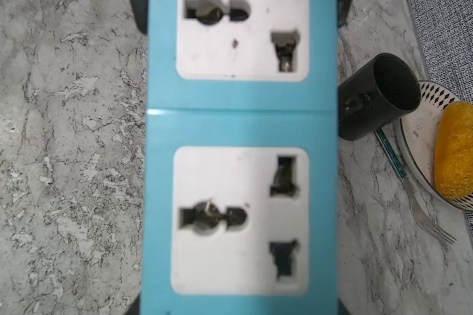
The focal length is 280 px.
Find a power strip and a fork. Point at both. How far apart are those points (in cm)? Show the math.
Power strip: pixel (238, 122), depth ≈ 6.9 cm
Fork: pixel (425, 220), depth ≈ 44.1 cm
Offset across the image ≈ 32.0 cm
Depth offset = 44.1 - 6.9 = 37.2 cm
Distance = √(offset across the image² + depth offset²) = √(32.0² + 37.2²) = 49.1 cm
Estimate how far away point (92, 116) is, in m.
0.30
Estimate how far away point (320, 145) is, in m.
0.07
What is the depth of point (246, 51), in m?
0.07
